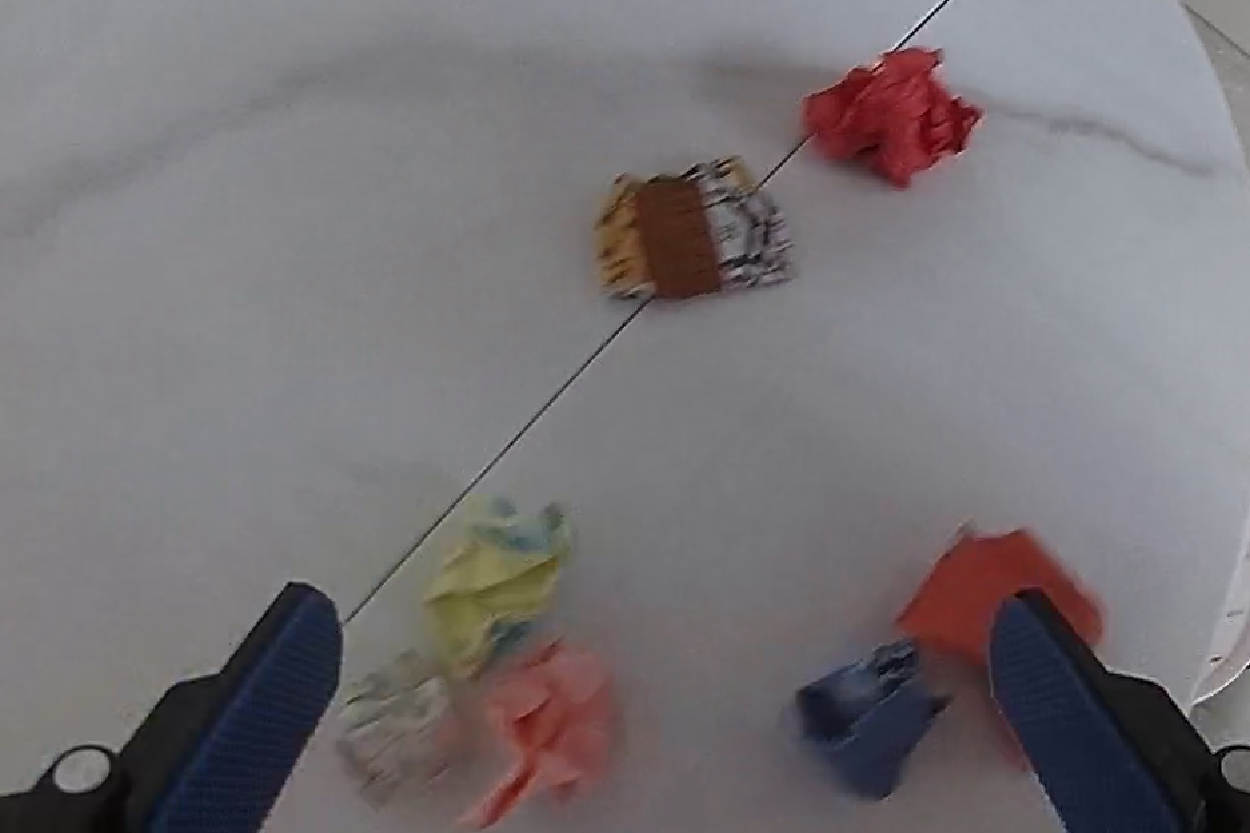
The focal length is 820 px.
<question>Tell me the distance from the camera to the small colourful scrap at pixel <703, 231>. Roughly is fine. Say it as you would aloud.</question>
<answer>Twenty-eight centimetres</answer>
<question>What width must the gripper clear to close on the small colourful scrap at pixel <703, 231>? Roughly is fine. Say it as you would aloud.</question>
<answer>Four centimetres</answer>
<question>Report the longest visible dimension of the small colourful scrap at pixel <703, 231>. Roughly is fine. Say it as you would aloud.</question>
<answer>Seven centimetres</answer>
